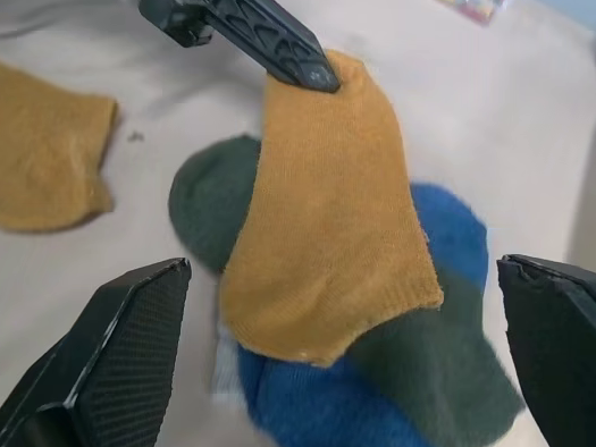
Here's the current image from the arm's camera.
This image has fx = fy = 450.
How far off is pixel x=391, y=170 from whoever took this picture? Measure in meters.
0.205 m.

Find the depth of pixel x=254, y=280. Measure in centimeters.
17.6 cm.

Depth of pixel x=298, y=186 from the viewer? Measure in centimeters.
20.0 cm.

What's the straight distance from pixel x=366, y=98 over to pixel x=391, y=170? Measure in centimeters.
4.9 cm.

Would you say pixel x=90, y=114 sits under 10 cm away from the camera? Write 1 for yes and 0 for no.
0

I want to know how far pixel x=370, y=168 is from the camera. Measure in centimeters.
20.4 cm.

